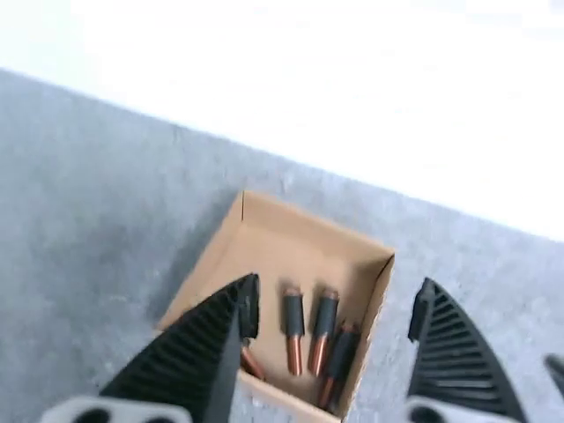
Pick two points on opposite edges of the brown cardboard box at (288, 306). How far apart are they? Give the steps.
Real span ~ 15.5 cm
Opposite edges: (244, 383), (336, 225)
Span in the image = sqrt((336 - 244)**2 + (383 - 225)**2) = 183 px
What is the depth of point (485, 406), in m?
0.075
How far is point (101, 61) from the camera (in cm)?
43.4
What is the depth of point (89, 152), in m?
0.453
